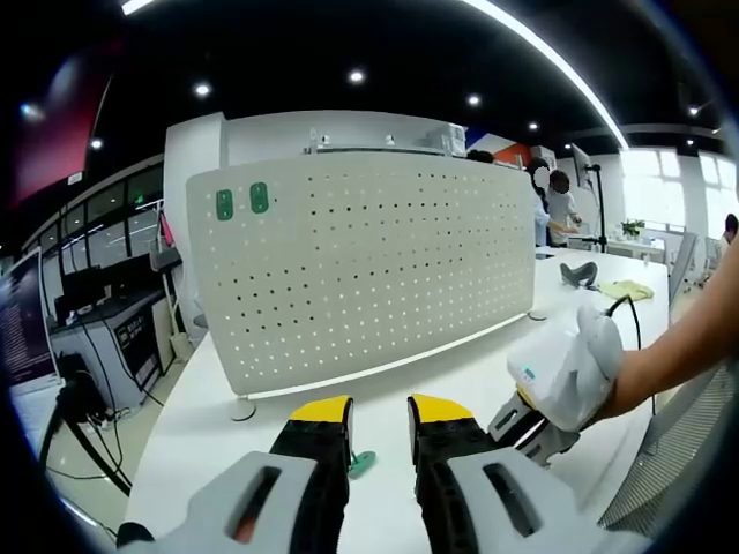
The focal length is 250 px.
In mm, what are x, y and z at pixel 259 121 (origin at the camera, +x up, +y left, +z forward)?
(1882, 1364, 2155)

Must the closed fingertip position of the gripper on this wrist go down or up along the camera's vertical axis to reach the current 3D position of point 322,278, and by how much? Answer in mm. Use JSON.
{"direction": "up", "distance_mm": 56}

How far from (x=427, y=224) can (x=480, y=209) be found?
134 millimetres

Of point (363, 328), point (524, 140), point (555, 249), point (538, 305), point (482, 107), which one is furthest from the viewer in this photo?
point (524, 140)

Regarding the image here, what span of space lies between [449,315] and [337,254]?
0.809ft

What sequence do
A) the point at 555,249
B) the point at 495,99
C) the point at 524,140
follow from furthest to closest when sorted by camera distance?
the point at 524,140 > the point at 495,99 > the point at 555,249

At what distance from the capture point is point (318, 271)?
1.156ft

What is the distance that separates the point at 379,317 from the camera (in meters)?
0.403

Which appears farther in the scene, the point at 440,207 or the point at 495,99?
the point at 495,99

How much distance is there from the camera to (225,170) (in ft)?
0.895

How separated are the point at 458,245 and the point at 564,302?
0.465 meters

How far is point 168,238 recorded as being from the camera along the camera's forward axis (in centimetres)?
172.9

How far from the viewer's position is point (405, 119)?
2806mm

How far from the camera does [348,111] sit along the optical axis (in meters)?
2.520

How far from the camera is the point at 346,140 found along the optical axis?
8.499 feet

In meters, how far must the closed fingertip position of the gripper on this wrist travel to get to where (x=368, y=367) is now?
0.306

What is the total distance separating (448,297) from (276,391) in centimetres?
35.9

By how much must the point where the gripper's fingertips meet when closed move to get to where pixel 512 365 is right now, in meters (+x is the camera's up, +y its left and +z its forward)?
(-0.006, -0.095, 0.016)

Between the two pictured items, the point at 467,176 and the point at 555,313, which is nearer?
the point at 467,176

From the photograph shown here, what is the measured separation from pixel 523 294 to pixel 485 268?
176 mm

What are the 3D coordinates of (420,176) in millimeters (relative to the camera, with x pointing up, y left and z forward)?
(181, -76, 381)

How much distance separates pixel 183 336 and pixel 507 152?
218.33 inches

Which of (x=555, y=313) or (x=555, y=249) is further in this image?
(x=555, y=249)

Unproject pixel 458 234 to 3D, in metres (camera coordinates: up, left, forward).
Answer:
(0.089, -0.154, 0.430)

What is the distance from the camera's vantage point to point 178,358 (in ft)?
5.879

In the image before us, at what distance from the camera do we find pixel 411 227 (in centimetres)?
39.3

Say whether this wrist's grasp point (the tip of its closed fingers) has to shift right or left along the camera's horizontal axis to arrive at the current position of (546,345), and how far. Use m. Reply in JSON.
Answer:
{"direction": "right", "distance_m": 0.112}
